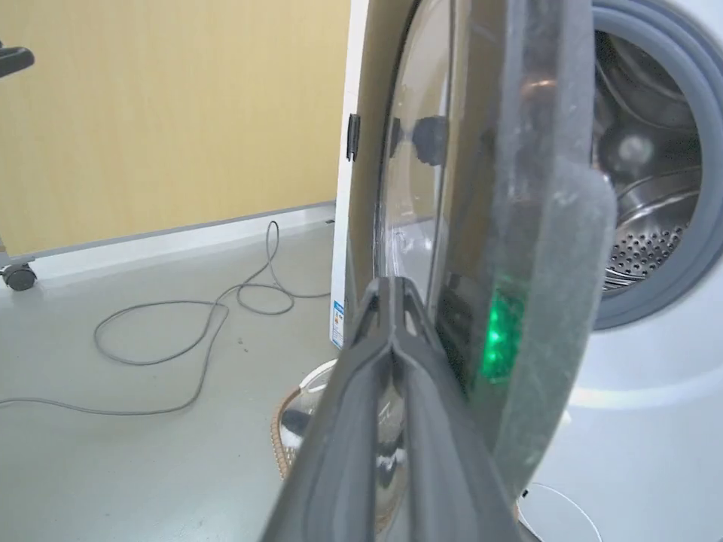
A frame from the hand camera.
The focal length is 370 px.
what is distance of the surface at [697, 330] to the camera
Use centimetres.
30.1
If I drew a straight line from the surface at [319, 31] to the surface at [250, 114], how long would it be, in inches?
11.8
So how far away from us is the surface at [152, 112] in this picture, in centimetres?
89.3
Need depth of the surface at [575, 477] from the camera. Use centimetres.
42.3
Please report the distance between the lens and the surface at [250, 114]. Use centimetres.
102.8
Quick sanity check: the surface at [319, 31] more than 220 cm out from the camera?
no
